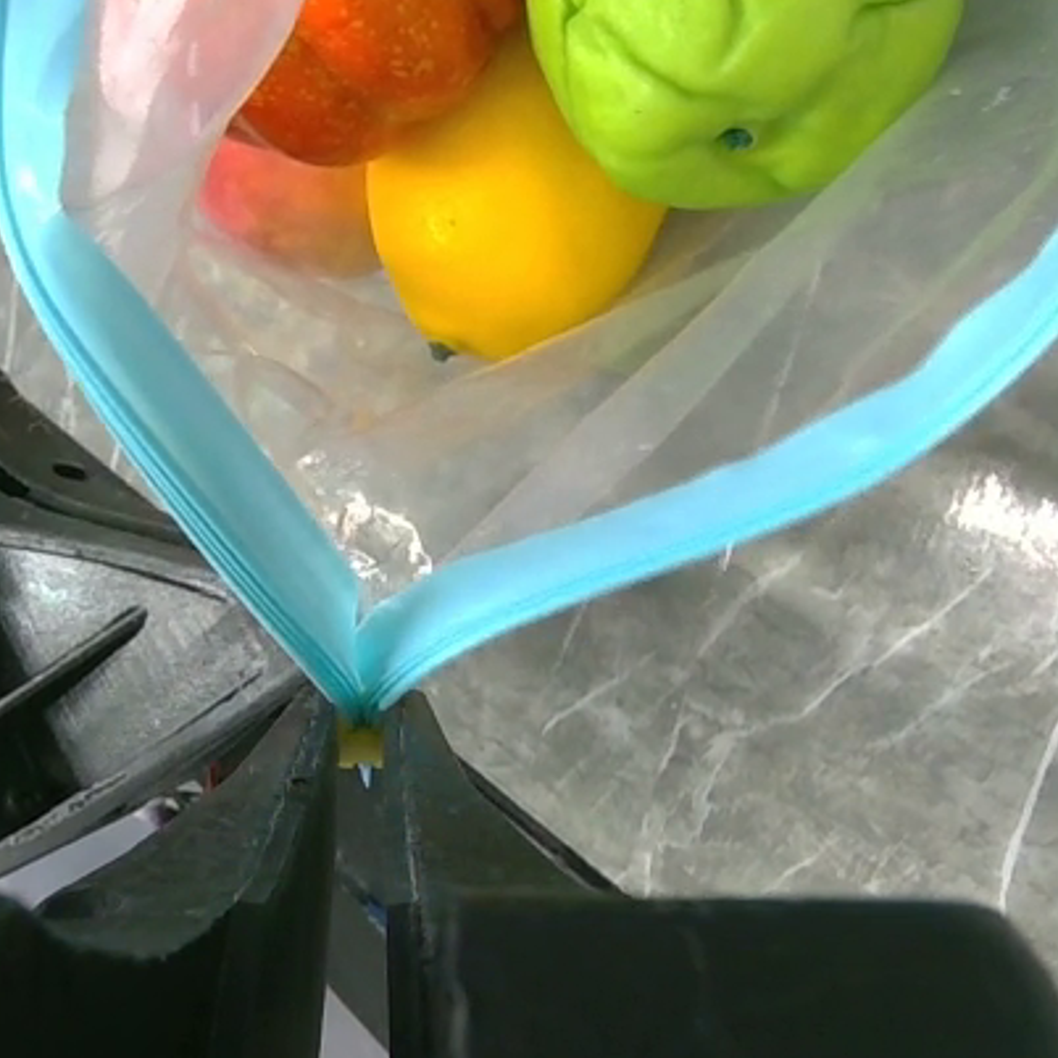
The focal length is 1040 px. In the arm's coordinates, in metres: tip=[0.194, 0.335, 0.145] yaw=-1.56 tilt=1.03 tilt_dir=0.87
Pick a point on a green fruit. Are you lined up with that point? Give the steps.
Green fruit: pixel (714, 80)
Going straight down, the gripper lands at: (851, 566)
Offset right in the picture: about 0.008 m (measured in the arm's xy plane; from this camera angle, the point appears left of the landing spot)
Offset up in the picture: about 0.090 m
Picture right, in the arm's axes = (cos(yaw), sin(yaw)) = (cos(-1.56), sin(-1.56)) = (0.011, -1.000)
Picture up, in the arm's axes = (-sin(yaw), cos(yaw)) = (1.000, 0.011)
Move = offset right * picture right + offset up * picture up = 0.008 * (0.011, -1.000) + 0.090 * (1.000, 0.011) = (0.090, -0.007) m
Target = tip + move = (0.194, 0.335) + (0.090, -0.007) = (0.284, 0.328) m
Length of the move = sqrt(0.090^2 + (-0.007)^2) = 0.090 m
Lined up (within 0.02 m)? 0.090 >= 0.02, so no
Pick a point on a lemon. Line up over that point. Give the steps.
Lemon: pixel (503, 235)
Going straight down, the gripper lands at: (851, 566)
Offset right in the picture: about -0.051 m
Offset up in the picture: about 0.070 m
Picture right, in the arm's axes = (cos(yaw), sin(yaw)) = (cos(-1.56), sin(-1.56)) = (0.011, -1.000)
Picture up, in the arm's axes = (-sin(yaw), cos(yaw)) = (1.000, 0.011)
Move = offset right * picture right + offset up * picture up = -0.051 * (0.011, -1.000) + 0.070 * (1.000, 0.011) = (0.069, 0.052) m
Target = tip + move = (0.194, 0.335) + (0.069, 0.052) = (0.263, 0.387) m
Length of the move = sqrt(0.069^2 + 0.052^2) = 0.086 m
Lined up before moving (within 0.02 m)? 0.086 >= 0.02, so no
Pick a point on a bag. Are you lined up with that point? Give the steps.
Bag: pixel (546, 475)
Going straight down, the gripper lands at: (851, 566)
Offset right in the picture: about -0.088 m
Offset up in the picture: about 0.009 m
Picture right, in the arm's axes = (cos(yaw), sin(yaw)) = (cos(-1.56), sin(-1.56)) = (0.011, -1.000)
Picture up, in the arm's axes = (-sin(yaw), cos(yaw)) = (1.000, 0.011)
Move = offset right * picture right + offset up * picture up = -0.088 * (0.011, -1.000) + 0.009 * (1.000, 0.011) = (0.008, 0.088) m
Target = tip + move = (0.194, 0.335) + (0.008, 0.088) = (0.202, 0.423) m
Length of the move = sqrt(0.008^2 + 0.088^2) = 0.088 m
Lined up (within 0.02 m)? 0.088 >= 0.02, so no
